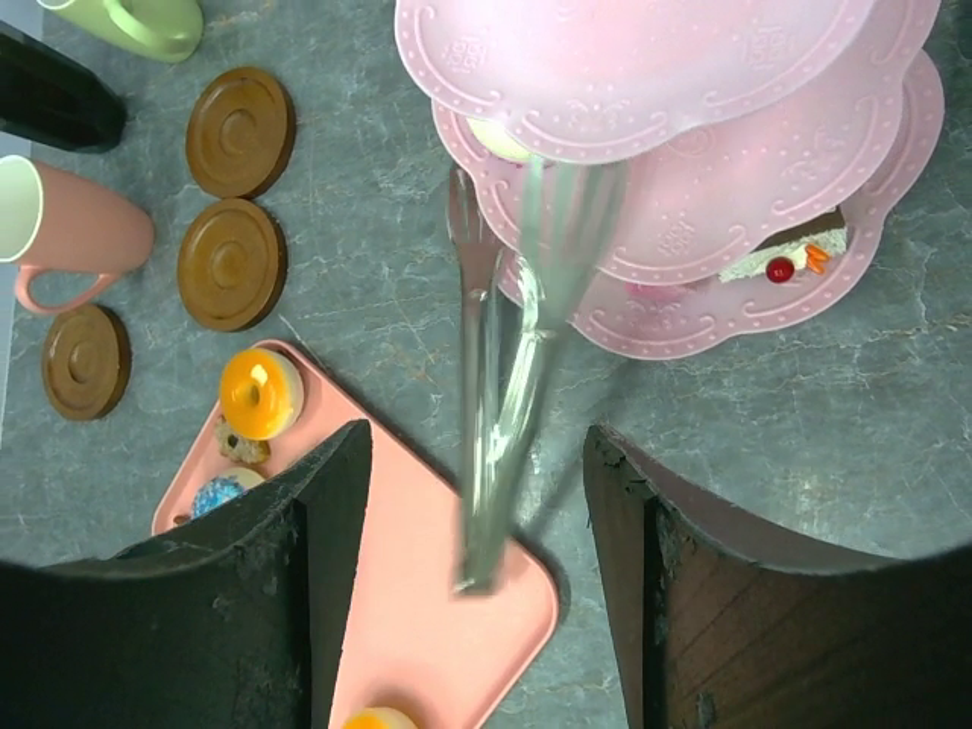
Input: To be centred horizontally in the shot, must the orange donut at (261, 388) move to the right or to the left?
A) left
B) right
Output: B)
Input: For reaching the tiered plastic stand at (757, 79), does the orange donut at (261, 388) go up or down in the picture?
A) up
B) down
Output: A)
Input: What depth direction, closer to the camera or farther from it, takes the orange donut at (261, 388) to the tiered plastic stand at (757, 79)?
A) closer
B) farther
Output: A)
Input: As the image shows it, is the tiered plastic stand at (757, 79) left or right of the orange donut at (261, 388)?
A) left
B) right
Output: B)
